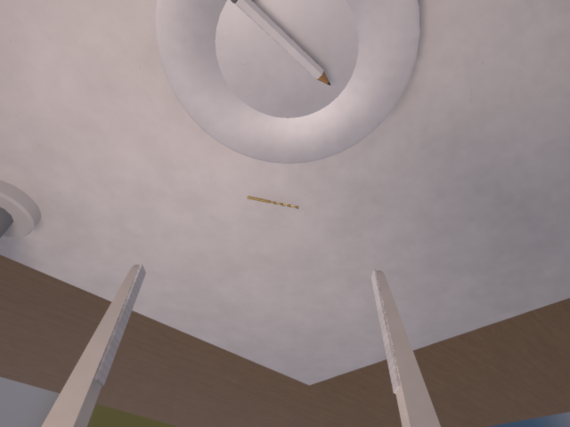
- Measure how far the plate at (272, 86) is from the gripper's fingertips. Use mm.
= 237
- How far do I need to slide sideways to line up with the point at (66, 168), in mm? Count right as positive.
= -250
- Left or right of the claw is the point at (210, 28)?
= left
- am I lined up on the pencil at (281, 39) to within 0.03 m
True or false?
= True.
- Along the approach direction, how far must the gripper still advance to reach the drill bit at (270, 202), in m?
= 0.236
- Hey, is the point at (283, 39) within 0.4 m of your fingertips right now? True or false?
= True.
